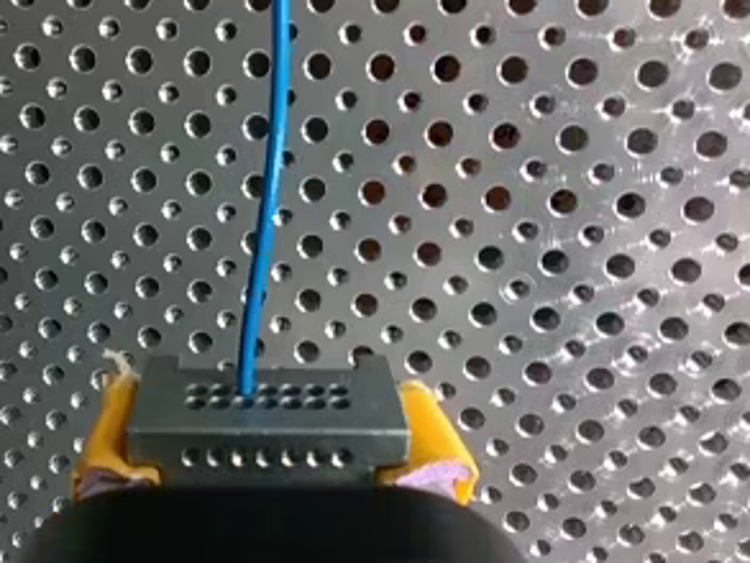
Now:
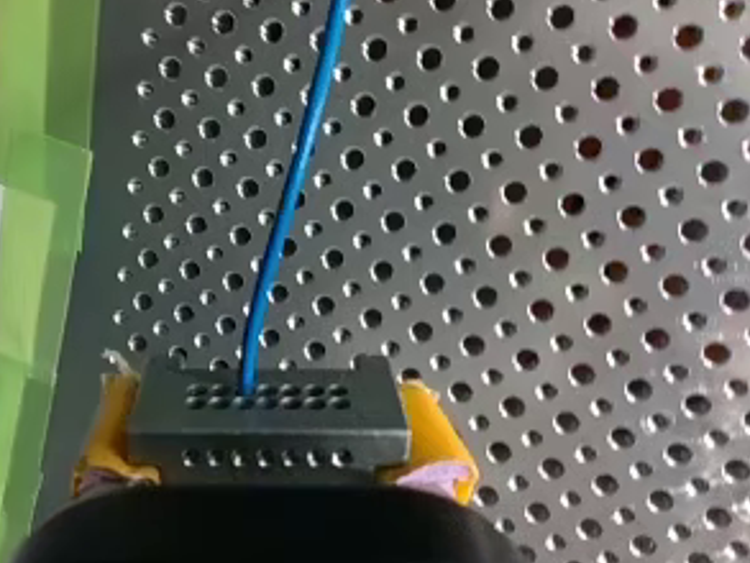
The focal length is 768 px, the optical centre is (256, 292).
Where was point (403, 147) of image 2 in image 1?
[188, 39]
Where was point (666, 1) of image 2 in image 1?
out of view
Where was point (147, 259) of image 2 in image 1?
out of view
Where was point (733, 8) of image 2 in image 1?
out of view
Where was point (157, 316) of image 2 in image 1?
out of view
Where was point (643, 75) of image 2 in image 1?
out of view
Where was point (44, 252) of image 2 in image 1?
out of view
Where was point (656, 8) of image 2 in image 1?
out of view
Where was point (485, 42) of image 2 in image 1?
out of view
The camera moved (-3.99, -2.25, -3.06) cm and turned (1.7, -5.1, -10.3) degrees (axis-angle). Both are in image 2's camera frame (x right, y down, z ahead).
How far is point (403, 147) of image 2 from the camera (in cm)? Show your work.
In image 1: (188, 39)
Lens distortion: small
Corrected for the turn = (188, 39) rotated by (-1.7, 5.1, 10.3) degrees = (300, 62)
Parallax in x = 300 - 403 = -103 px
Pixels from centre = 300 - 256 = 44 px
Depth = (focal length × move right - pixels from centre × move ahead) / parallax = (768 × (-3.99) - 44 × (-3.06)) / (-103) = (-3064.32 - (-134.64)) / (-103) = -2929.68 / (-103) = 28.4 cm
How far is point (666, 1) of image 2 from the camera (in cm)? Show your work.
In image 1: out of view, so can't triangulate
Depth by eye ≈ 25.4 cm
